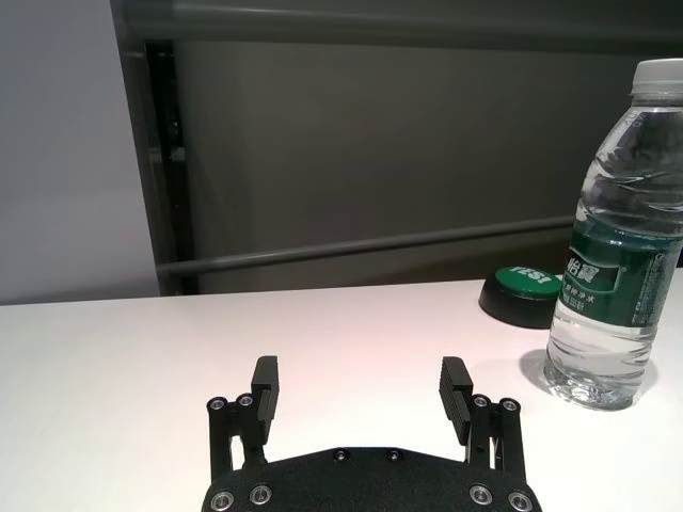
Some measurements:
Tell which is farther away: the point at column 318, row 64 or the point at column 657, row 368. point at column 318, row 64
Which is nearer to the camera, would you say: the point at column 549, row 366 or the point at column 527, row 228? point at column 549, row 366
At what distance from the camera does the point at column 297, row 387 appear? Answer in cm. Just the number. 31.5
